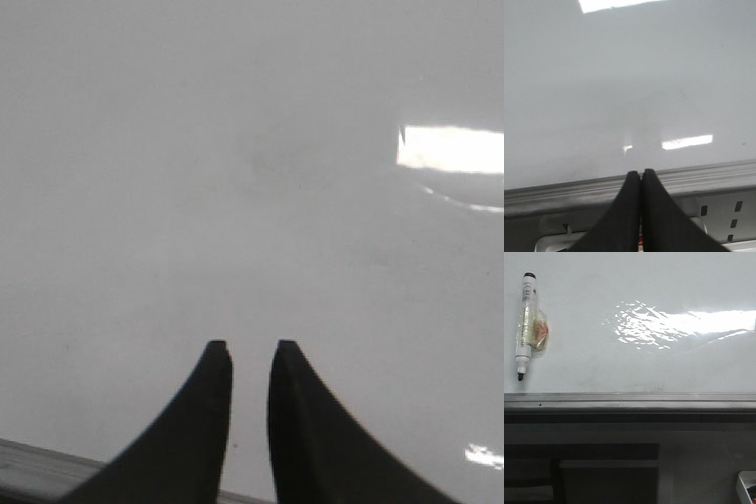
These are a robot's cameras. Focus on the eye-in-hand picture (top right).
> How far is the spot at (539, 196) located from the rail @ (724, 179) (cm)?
They're about 13.2 centimetres apart.
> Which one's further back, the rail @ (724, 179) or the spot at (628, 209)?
The rail @ (724, 179), it's more distant.
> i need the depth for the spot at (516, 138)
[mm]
197 millimetres or so.
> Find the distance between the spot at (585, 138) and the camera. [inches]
Around 7.6 inches.
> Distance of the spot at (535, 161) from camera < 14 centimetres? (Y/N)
N
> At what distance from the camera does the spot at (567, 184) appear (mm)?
I'd estimate 190 millimetres.
